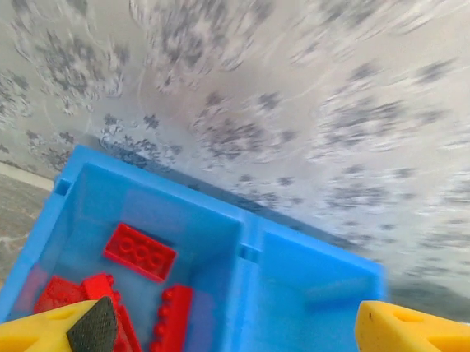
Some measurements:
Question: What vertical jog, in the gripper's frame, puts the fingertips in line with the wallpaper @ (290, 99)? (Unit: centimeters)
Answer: up: 4.2

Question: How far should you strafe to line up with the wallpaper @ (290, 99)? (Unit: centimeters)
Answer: right: 3.5

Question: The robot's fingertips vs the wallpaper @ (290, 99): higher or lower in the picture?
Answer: lower

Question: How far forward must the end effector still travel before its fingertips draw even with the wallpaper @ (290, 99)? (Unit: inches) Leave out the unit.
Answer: 5.2

